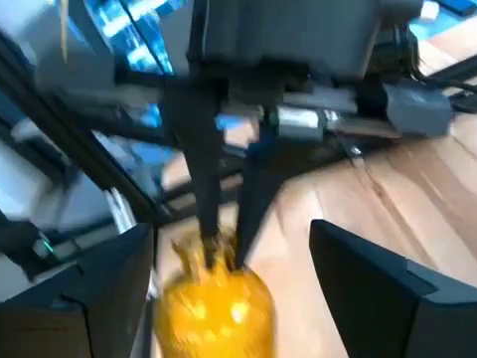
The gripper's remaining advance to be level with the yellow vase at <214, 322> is 20 mm.
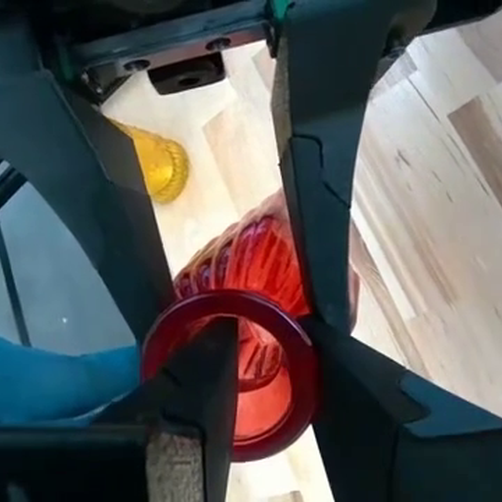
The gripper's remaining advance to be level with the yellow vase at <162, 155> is 321 mm.
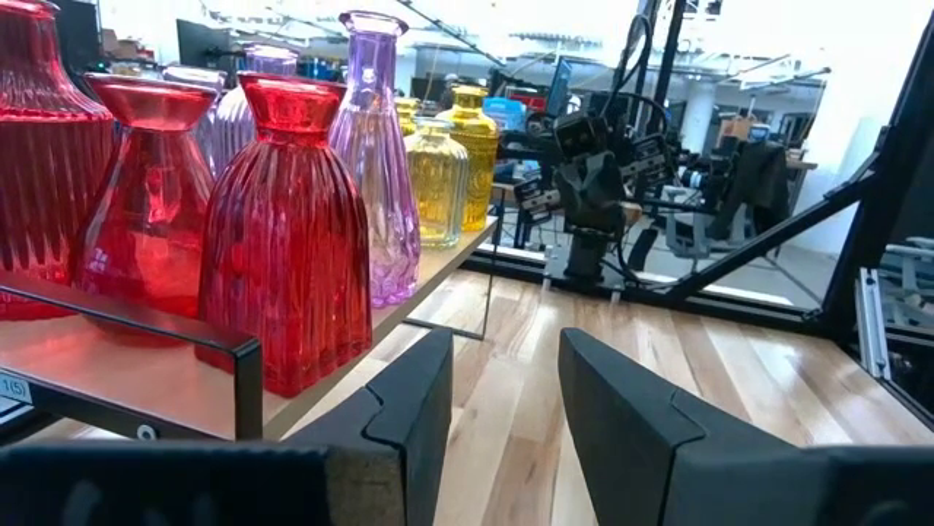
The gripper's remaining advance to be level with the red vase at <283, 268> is 61 mm.
